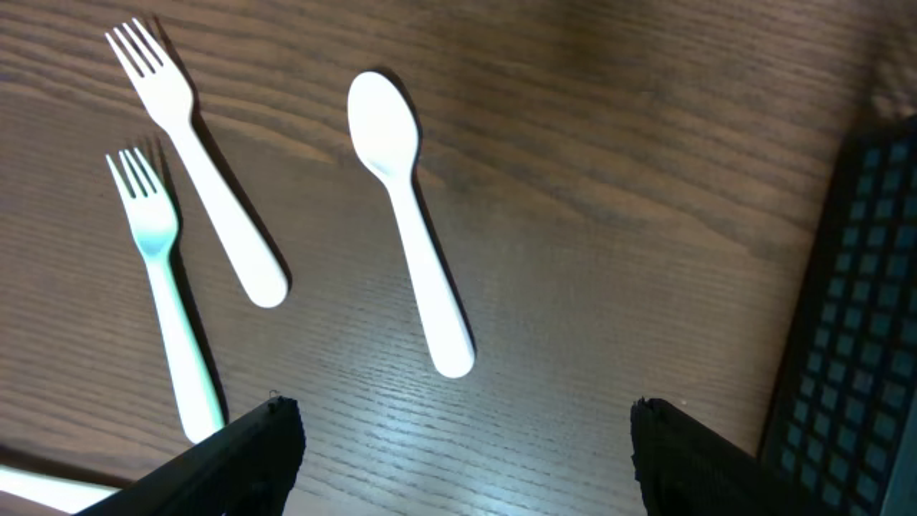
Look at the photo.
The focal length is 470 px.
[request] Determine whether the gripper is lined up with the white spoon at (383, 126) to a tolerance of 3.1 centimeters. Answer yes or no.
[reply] no
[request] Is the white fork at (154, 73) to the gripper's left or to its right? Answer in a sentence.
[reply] For alignment with the white fork at (154, 73), the direction of travel is left.
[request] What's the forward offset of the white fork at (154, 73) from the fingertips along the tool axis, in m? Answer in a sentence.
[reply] Projected onto the approach axis, the distance from the fingertips to the white fork at (154, 73) comes to 0.19 meters.
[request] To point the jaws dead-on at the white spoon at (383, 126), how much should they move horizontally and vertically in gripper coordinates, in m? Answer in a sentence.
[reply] The in-plane displacement from the gripper axis to the white spoon at (383, 126) amounts to 0.04 meters left and 0.03 meters up.
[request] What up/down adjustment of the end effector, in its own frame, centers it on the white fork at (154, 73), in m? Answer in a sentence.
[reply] For the arm to point straight at the white fork at (154, 73), its up/down shift in the gripper frame is 0.05 meters up.
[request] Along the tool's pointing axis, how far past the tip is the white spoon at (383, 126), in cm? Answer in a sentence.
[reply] The approach-axis offset between the TCP and the white spoon at (383, 126) is 17 centimeters.
